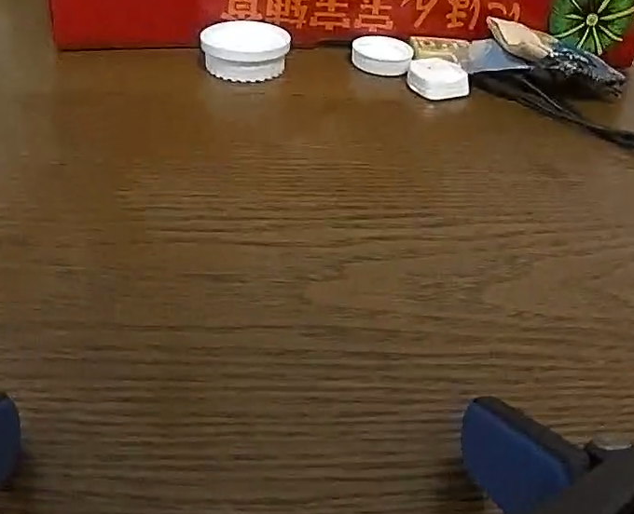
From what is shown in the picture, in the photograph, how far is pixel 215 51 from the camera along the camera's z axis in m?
0.296

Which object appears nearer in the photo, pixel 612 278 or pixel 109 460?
pixel 109 460

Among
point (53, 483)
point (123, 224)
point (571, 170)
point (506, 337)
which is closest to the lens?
point (53, 483)

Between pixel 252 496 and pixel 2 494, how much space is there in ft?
0.183

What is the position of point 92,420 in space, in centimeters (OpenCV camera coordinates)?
(-5.3, 3.9, 15.7)

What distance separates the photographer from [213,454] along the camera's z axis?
15.3 cm

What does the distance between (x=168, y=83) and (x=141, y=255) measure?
0.121 meters

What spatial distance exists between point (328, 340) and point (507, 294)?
0.060 m

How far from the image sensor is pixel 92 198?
0.225 m

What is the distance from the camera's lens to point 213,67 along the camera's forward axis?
30.4 centimetres

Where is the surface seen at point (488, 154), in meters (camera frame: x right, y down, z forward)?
(0.069, -0.041, 0.272)

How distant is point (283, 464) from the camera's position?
6.03 inches

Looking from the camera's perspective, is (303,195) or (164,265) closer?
(164,265)

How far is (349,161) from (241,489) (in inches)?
5.65

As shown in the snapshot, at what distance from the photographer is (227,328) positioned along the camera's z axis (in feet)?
0.607

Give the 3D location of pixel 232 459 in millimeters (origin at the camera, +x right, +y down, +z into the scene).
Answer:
(-19, 46, 153)

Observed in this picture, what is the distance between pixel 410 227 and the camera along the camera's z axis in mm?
228

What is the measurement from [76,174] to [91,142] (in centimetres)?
2.3

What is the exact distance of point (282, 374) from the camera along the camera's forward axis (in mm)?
174

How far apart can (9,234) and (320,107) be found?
141 millimetres

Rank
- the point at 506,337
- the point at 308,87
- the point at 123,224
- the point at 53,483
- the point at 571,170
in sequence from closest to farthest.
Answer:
1. the point at 53,483
2. the point at 506,337
3. the point at 123,224
4. the point at 571,170
5. the point at 308,87

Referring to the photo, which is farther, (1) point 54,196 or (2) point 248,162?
(2) point 248,162

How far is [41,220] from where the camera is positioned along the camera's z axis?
8.43 inches
